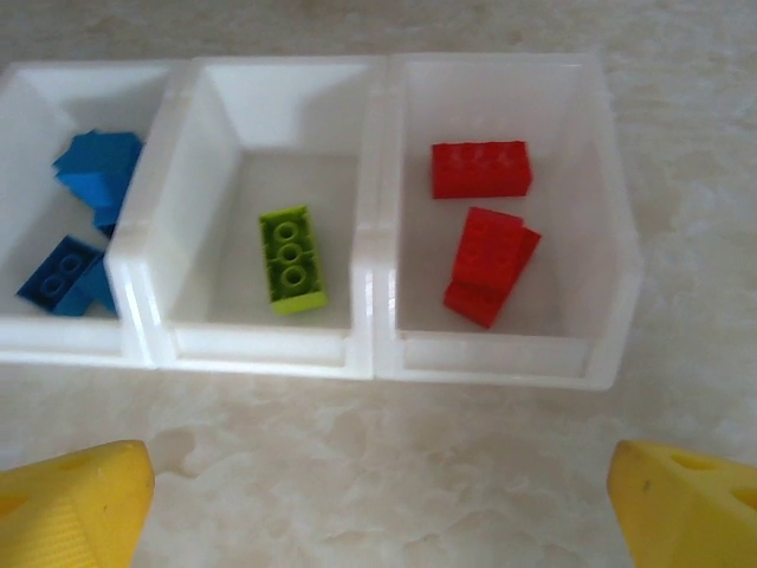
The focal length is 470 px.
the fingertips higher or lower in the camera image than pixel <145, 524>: higher
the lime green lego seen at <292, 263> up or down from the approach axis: down
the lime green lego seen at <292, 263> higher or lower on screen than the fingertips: higher
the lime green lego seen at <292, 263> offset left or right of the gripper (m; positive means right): -0.051
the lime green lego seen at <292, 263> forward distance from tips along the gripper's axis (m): 0.190
